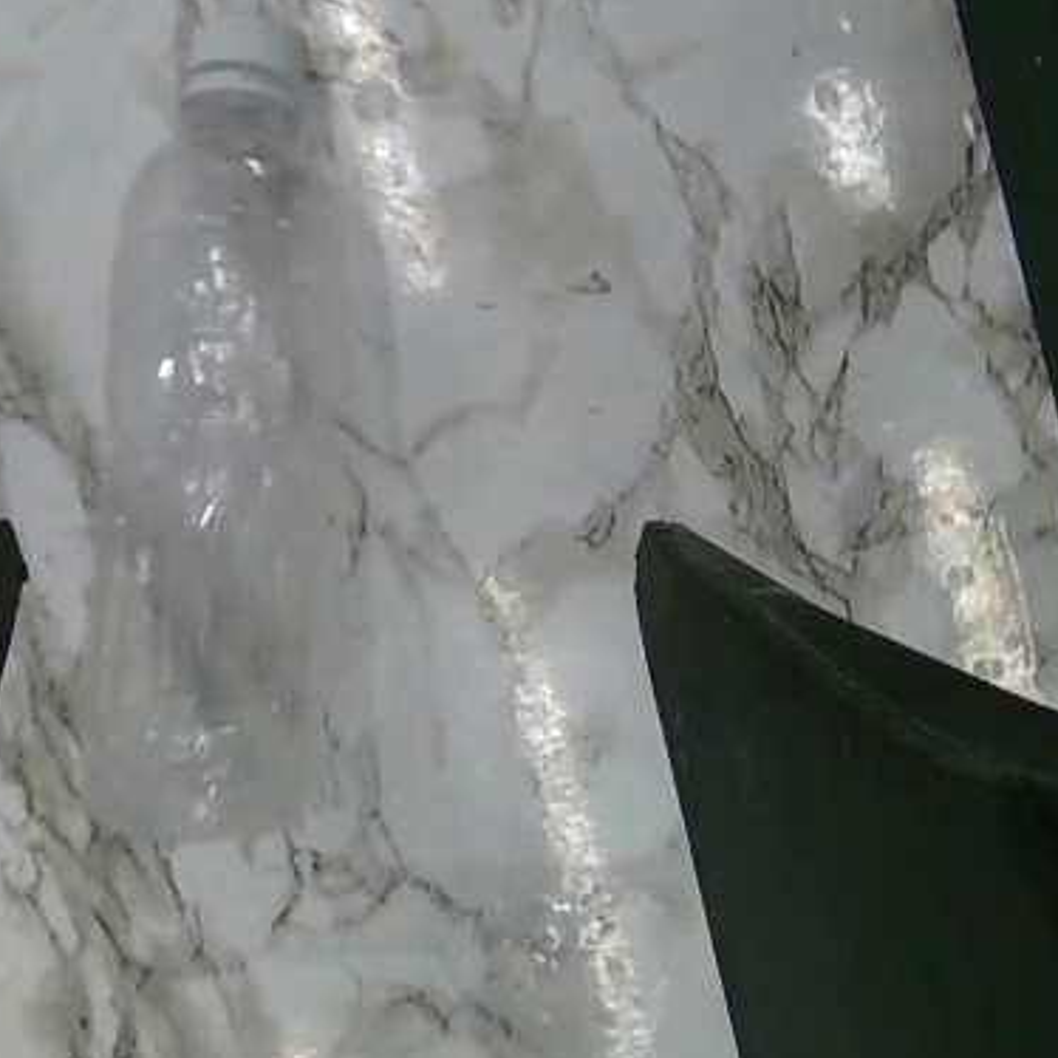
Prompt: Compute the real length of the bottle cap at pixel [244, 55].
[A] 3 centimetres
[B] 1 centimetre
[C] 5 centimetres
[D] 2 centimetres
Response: A

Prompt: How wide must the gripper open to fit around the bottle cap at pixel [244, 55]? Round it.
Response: 2 centimetres

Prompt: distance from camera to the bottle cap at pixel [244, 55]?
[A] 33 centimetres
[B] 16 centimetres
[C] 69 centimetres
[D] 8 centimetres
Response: A

